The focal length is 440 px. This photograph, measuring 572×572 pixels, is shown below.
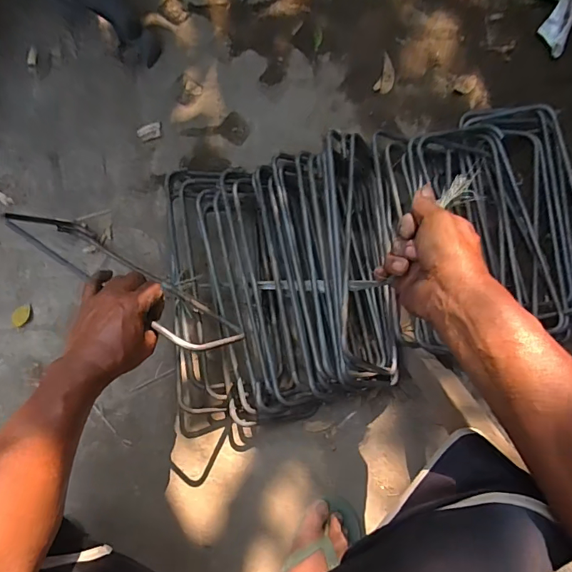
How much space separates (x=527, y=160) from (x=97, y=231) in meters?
0.699

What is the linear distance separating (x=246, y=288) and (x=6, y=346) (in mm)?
393

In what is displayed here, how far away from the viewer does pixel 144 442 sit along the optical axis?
2.111 ft

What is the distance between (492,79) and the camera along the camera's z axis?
0.877 meters

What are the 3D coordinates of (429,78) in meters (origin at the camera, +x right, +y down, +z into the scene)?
(0.238, -0.335, 0.849)

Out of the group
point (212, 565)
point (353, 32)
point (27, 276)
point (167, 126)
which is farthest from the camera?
point (353, 32)

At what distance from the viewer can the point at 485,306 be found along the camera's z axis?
372 mm

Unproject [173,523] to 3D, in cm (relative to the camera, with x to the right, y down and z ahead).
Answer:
(-17.7, 37.1, 60.6)

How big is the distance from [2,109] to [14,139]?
5.4cm

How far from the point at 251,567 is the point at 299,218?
1.742 ft

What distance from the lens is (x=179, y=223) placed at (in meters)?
0.690

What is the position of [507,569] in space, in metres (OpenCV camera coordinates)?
(0.164, 0.212, 0.300)

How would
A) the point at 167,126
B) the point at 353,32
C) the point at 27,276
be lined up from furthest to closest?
the point at 353,32 > the point at 167,126 > the point at 27,276

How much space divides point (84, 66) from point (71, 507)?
0.717 meters

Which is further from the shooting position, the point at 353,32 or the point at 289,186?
the point at 353,32

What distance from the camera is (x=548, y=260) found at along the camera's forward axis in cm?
75.8

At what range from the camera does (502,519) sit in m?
0.330

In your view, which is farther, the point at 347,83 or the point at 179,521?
the point at 347,83

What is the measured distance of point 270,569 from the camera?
597mm

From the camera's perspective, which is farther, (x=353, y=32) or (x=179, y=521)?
(x=353, y=32)

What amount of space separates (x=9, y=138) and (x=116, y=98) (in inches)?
7.30

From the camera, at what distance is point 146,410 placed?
2.162 ft

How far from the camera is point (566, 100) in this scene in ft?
2.800
